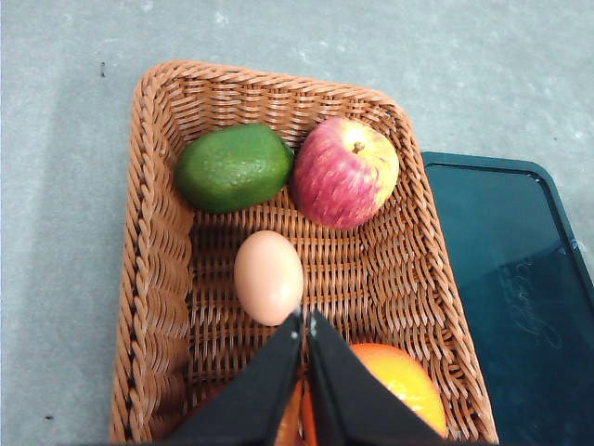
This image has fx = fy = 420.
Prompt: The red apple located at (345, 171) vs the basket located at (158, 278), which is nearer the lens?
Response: basket

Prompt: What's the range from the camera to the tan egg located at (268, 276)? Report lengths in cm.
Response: 25.3

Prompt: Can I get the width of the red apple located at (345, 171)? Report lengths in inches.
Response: 2.7

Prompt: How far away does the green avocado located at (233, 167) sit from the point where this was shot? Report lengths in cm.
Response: 26.1

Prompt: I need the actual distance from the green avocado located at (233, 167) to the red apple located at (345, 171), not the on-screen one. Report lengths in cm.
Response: 7.0

